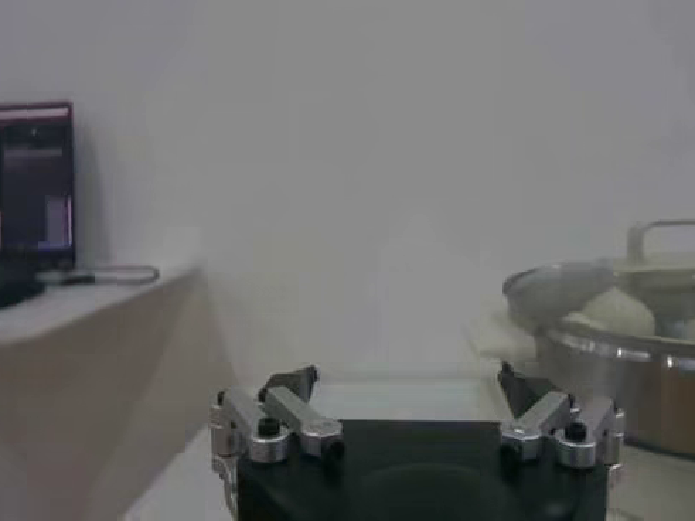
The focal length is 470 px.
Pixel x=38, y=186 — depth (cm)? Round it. approx. 83 centimetres
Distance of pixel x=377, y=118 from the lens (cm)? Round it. approx. 73 centimetres
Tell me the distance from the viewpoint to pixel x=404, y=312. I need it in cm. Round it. approx. 74 centimetres
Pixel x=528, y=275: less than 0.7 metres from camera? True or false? true
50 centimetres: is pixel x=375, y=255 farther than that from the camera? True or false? true
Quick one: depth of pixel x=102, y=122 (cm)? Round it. approx. 83 centimetres
